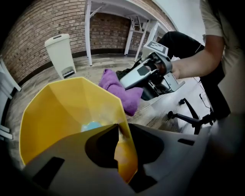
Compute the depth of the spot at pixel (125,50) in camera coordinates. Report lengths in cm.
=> 103.5
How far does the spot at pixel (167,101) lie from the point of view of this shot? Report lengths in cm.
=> 52.4
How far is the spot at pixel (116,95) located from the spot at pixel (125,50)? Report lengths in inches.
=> 53.2
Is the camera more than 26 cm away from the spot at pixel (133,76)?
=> no
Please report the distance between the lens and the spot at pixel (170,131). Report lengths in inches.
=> 13.7
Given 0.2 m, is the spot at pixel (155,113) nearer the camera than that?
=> no
